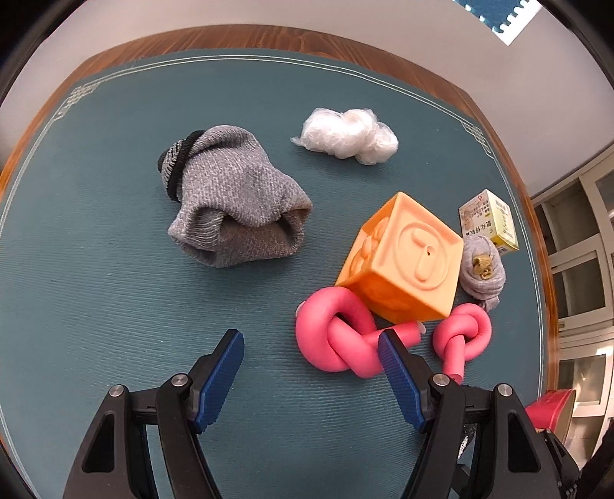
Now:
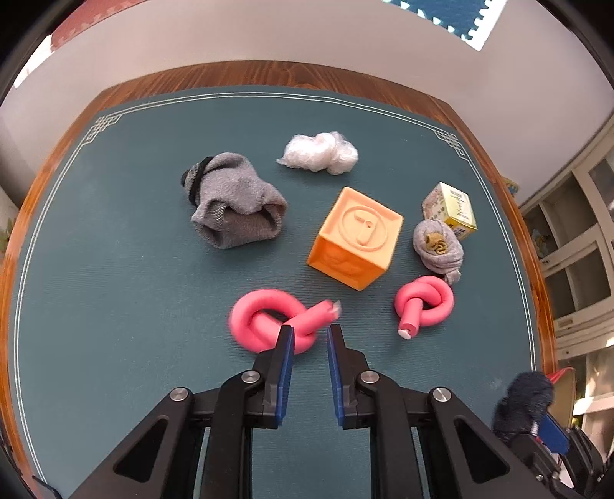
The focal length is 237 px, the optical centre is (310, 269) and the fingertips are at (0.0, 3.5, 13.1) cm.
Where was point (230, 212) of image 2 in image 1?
[230, 224]
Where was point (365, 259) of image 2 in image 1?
[424, 302]
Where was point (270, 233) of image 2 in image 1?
[287, 249]
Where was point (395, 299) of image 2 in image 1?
[435, 334]
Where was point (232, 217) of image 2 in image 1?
[233, 231]
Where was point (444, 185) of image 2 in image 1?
[490, 193]
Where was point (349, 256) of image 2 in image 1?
[402, 294]
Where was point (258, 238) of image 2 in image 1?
[269, 257]
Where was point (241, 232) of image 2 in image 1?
[245, 250]
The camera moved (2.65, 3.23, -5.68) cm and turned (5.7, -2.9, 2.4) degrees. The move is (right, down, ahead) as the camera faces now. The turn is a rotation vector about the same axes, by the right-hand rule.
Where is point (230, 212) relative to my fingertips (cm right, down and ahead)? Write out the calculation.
Match in image 1: (230, 224)
Lens distortion: small
With the camera's turn undone = (230, 224) rotated by (-5.7, 2.9, -2.4) degrees = (243, 252)
Shift in y = 252 - 212 = 40 px
Pixels from centre = 252 - 269 = -17 px
Depth = (focal length · move down - pixels from centre · move ahead) / shift = (237 · 3.23 - (-17) · (-5.68)) / 40 = (765.51 - 96.56) / 40 = 668.95 / 40 = 16.7 cm
Right of the camera ≈ -6.0 cm
Down from the camera ≈ -4.3 cm
From the fingertips = (right, down, depth) - fingertips = (-6.0, -4.3, 16.7) - (0.0, 3.5, 13.1) = (-6.0, -7.8, 3.6) cm
If I closed now, would that point be between the fingertips? no
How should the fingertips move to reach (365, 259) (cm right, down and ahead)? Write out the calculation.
Match in image 1: (424, 302)
Lens distortion: too large to triangulate
Estimated depth ≈ 16.2 cm
Right of the camera = (x - centre x) · depth / focal length = (365 - 310) · 16.2 / 237 = 3.8 cm
Down from the camera = (y - centre y) · depth / focal length = (259 - 269) · 16.2 / 237 = -0.7 cm
From the fingertips = (right, down, depth) - fingertips = (3.8, -0.7, 16.2) - (0.0, 3.5, 13.1) = (3.8, -4.2, 3.1) cm
If I closed now, would that point be between the fingertips? no
